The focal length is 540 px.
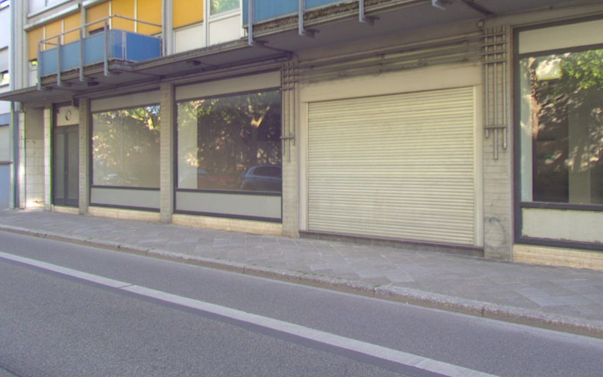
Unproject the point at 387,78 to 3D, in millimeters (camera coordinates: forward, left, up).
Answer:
(9237, -1472, 1843)

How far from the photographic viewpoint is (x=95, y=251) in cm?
1032

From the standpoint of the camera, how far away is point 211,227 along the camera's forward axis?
12.1 meters

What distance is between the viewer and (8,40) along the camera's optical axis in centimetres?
1852

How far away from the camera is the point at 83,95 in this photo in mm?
15203

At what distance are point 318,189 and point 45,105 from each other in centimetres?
1123

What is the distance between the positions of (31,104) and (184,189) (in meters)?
8.22

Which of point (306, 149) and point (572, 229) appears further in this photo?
point (306, 149)

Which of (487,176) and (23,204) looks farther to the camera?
(23,204)

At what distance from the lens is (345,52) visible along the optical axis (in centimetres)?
965

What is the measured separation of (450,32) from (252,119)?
13.2 meters

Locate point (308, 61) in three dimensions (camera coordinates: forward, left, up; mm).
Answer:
(10267, -129, 2395)

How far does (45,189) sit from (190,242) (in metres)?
9.11

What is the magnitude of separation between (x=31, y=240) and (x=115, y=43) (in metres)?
4.77

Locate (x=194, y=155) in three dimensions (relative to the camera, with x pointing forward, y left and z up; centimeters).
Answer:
(1342, 271, 82)

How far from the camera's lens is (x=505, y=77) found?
312 inches

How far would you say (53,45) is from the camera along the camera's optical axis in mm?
14528

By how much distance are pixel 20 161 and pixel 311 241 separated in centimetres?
1281

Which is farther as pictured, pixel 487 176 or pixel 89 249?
pixel 89 249

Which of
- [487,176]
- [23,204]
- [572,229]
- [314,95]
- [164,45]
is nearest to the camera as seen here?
[572,229]

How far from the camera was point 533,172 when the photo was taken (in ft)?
27.6

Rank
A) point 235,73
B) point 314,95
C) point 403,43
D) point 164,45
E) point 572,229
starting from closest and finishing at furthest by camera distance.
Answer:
point 572,229 → point 403,43 → point 314,95 → point 235,73 → point 164,45

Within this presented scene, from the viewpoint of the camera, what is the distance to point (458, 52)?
8447mm
